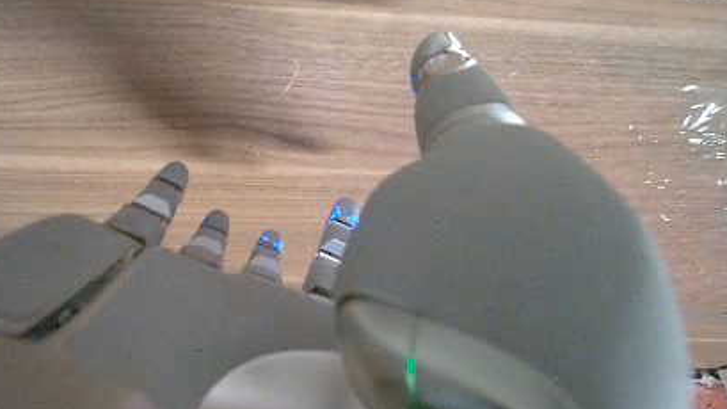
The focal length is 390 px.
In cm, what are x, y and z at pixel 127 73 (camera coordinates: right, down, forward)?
(-11.5, -5.9, 17.3)

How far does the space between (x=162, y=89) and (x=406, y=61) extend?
0.399 feet

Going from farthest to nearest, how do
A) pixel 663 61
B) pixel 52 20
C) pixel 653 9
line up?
1. pixel 663 61
2. pixel 653 9
3. pixel 52 20

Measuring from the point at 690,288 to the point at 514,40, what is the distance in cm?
42.0

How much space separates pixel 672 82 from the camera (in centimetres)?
22.2

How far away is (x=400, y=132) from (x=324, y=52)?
70 mm

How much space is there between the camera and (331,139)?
23.0 centimetres

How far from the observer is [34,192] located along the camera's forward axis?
0.796ft

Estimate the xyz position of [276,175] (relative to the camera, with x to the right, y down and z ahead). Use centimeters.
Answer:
(-5.8, -1.8, 25.2)

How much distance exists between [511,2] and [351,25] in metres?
0.07

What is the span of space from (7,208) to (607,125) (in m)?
0.40

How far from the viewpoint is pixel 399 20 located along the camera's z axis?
0.17 metres

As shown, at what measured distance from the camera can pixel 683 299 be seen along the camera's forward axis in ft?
1.67

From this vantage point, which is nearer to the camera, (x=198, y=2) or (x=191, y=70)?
(x=198, y=2)

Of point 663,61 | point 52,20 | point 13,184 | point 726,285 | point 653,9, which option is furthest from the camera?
point 726,285

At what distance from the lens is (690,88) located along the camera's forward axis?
22.6cm

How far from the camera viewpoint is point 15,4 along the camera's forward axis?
0.14 m

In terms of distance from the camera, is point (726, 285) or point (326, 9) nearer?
point (326, 9)

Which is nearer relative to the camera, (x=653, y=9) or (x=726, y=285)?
(x=653, y=9)

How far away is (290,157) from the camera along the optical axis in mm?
238

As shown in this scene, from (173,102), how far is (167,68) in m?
0.02

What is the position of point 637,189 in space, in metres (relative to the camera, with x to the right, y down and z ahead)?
(0.181, -0.011, 0.305)

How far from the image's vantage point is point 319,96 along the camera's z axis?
0.659ft
